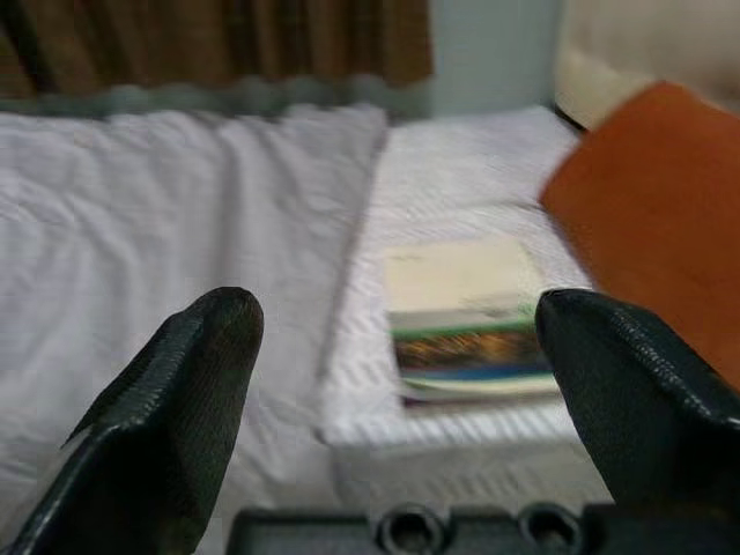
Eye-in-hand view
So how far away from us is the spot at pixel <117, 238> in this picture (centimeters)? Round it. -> ~72 centimeters
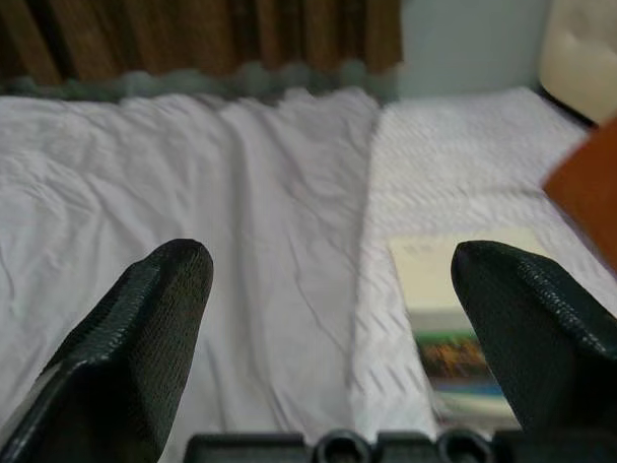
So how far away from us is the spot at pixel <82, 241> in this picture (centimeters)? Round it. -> ~63 centimeters
